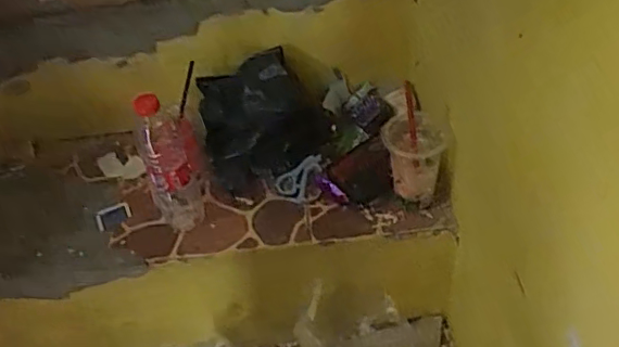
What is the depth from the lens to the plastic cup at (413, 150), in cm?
85.4
